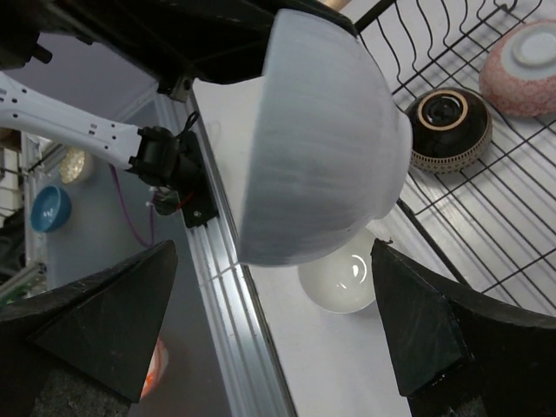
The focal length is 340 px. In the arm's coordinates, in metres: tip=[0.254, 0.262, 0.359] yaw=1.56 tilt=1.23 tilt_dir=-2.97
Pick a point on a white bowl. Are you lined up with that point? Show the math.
White bowl: at (336, 281)
Where the gripper would land if it went straight down: (272, 248)
Offset right in the image ~ -0.088 m, ignoring height (the point only appears right of the landing spot because of the viewpoint)
Offset up in the image ~ 0.019 m, ignoring height (the point only appears below the landing spot because of the viewpoint)
Image right, in the arm's axes = (cos(yaw), sin(yaw)) = (cos(1.56), sin(1.56)) = (0.011, 1.000)
Image up, in the arm's axes = (-sin(yaw), cos(yaw)) = (-1.000, 0.011)
Move = offset right * image right + offset up * image up = -0.088 * (0.011, 1.000) + 0.019 * (-1.000, 0.011) = (-0.020, -0.088) m
Target = tip + move = (0.254, 0.262) + (-0.020, -0.088) = (0.234, 0.174) m
Length of the move = sqrt((-0.020)**2 + (-0.088)**2) = 0.090 m
Lined up (within 0.02 m)? 0.090 >= 0.02, so no
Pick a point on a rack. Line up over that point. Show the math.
Rack: at (485, 216)
Where the gripper would land if it went straight down: (272, 248)
Offset right in the image ~ 0.110 m
Offset up in the image ~ 0.090 m
Image right, in the arm's axes = (cos(yaw), sin(yaw)) = (cos(1.56), sin(1.56)) = (0.011, 1.000)
Image up, in the arm's axes = (-sin(yaw), cos(yaw)) = (-1.000, 0.011)
Move = offset right * image right + offset up * image up = 0.110 * (0.011, 1.000) + 0.090 * (-1.000, 0.011) = (-0.089, 0.111) m
Target = tip + move = (0.254, 0.262) + (-0.089, 0.111) = (0.165, 0.373) m
Length of the move = sqrt((-0.089)**2 + 0.111**2) = 0.142 m
Lined up before moving (within 0.02 m)? 0.142 >= 0.02, so no
